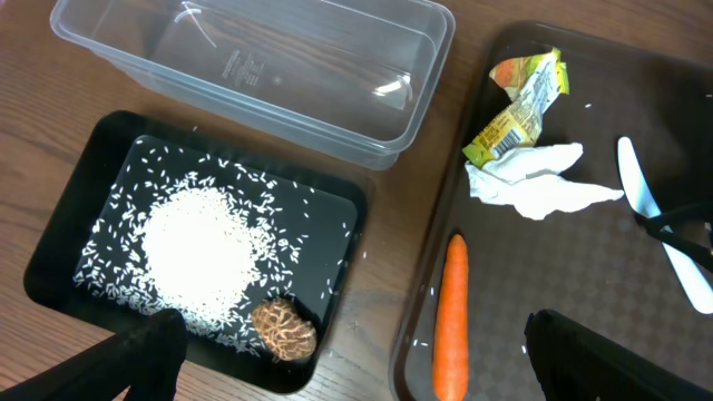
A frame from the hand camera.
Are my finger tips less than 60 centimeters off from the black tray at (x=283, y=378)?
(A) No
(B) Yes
(B) Yes
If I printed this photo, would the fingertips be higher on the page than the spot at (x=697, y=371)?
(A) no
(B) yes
(B) yes
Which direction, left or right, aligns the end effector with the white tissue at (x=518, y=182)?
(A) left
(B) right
(B) right
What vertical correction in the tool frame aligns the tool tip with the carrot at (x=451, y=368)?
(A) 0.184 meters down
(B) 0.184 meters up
(A) 0.184 meters down
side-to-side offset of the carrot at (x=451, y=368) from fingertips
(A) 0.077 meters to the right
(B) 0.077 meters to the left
(A) 0.077 meters to the right
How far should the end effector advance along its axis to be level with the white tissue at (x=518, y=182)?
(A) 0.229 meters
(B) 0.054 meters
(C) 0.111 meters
(A) 0.229 meters
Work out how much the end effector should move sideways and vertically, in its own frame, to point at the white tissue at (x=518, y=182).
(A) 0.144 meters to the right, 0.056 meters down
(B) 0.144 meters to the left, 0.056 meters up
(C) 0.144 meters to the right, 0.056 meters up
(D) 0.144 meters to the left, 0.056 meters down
(A) 0.144 meters to the right, 0.056 meters down
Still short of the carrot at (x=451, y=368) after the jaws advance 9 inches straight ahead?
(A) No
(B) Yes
(A) No
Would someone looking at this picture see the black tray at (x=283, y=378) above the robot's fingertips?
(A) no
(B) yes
(A) no
